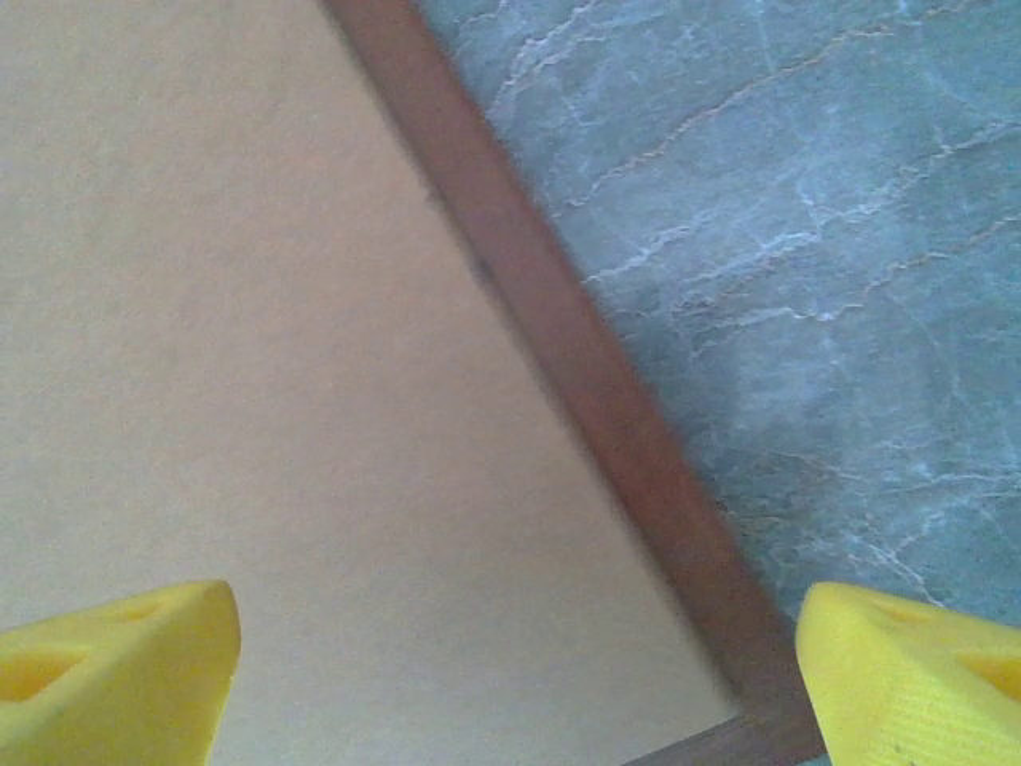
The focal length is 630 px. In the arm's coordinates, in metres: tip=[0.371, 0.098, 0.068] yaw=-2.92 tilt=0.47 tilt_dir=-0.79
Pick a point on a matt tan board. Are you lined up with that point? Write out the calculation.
Matt tan board: at (272, 390)
Spot straight below the gripper: (576, 521)
Gap right in the image ≈ -0.076 m
Gap up in the image ≈ 0.028 m
Image right, in the arm's axes = (cos(yaw), sin(yaw)) = (cos(-2.92), sin(-2.92)) = (-0.976, -0.220)
Image up, in the arm's axes = (-sin(yaw), cos(yaw)) = (0.220, -0.976)
Move = gap right × image right + gap up × image up = -0.076 × (-0.976, -0.220) + 0.028 × (0.220, -0.976) = (0.080, -0.011) m
Goal = tip + move = (0.371, 0.098) + (0.080, -0.011) = (0.451, 0.087) m
Distance to move = √(0.080² + (-0.011)²) = 0.081 m
Lined up (within 0.02 m)? 0.081 ≥ 0.02, so no
